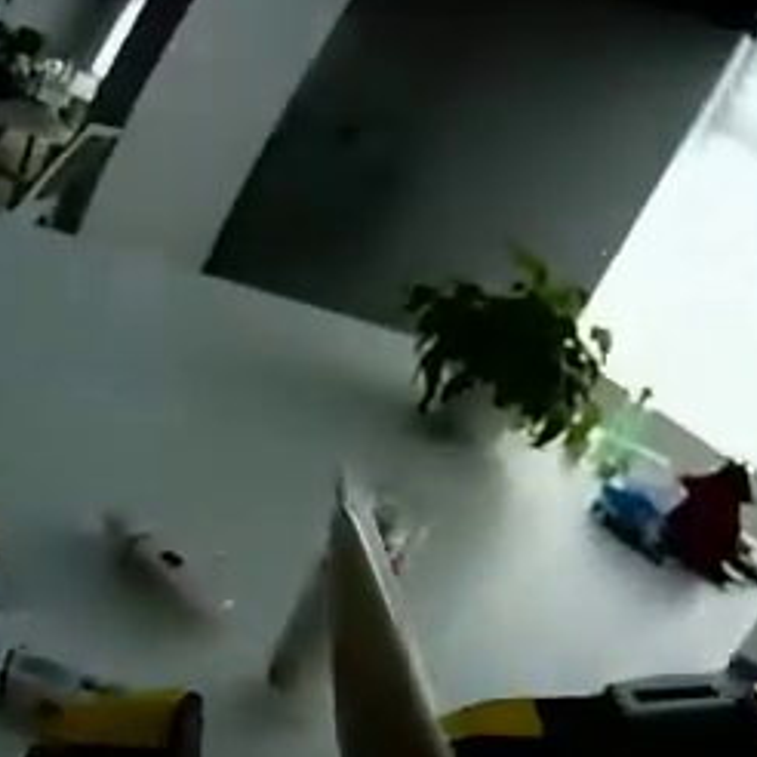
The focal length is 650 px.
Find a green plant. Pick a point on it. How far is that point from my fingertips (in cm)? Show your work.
Where the fingertips would meet: pixel (459, 652), depth: about 12.4 cm
Green plant: pixel (515, 343), depth: about 108.8 cm
Forward = object depth - fingertip depth = 108.8 - 12.4 = 96.4 cm
Right of the fingertips: about 7.5 cm
Down from the fingertips: about -14.8 cm
Total distance = sqrt(forward^2 + right^2 + down^2) = sqrt(96.4^2 + 7.5^2 + (-14.8)^2) = 97.8 cm
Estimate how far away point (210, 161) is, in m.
2.743
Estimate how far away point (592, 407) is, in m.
1.188
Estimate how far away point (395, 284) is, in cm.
318.0
